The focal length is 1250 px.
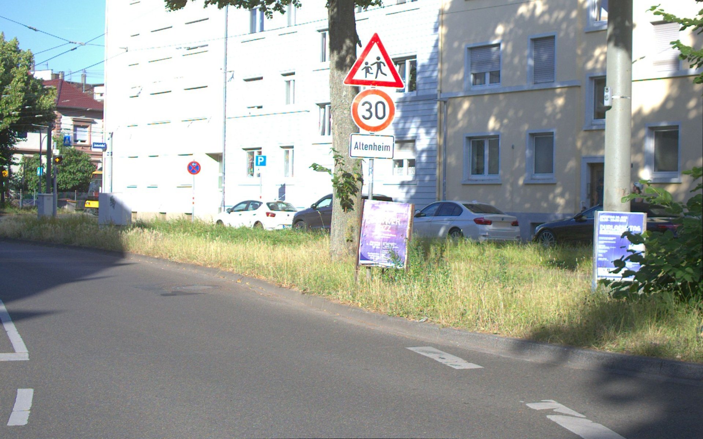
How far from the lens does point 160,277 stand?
68.4ft

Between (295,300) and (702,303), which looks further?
(295,300)

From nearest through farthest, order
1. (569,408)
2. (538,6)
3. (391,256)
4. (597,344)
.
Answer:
1. (569,408)
2. (597,344)
3. (391,256)
4. (538,6)

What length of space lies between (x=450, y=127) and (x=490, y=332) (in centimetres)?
3069

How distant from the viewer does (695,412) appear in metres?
8.38

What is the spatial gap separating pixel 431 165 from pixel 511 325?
3147 cm

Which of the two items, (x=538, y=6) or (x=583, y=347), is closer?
(x=583, y=347)

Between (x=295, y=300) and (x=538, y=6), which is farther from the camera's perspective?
(x=538, y=6)

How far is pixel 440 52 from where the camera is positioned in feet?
141

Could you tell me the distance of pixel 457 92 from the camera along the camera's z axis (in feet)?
138

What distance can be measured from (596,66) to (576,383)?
28.6 meters

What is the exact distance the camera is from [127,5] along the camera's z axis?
64.0 metres

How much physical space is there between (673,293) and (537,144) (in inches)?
1053

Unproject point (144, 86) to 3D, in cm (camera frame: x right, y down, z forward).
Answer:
(-1003, -626, 6164)

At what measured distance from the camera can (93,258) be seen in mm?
26351

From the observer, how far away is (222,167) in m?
56.3

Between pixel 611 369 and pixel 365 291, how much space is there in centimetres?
555

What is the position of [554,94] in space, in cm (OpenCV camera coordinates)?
(630, -366, 3845)

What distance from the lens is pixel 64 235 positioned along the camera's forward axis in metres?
33.6

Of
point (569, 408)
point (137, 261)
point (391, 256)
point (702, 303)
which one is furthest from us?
point (137, 261)

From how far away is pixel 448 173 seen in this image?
4250 centimetres

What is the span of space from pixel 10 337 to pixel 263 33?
137 feet

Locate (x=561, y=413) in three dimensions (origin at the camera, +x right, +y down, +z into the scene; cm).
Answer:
(141, 132, 837)
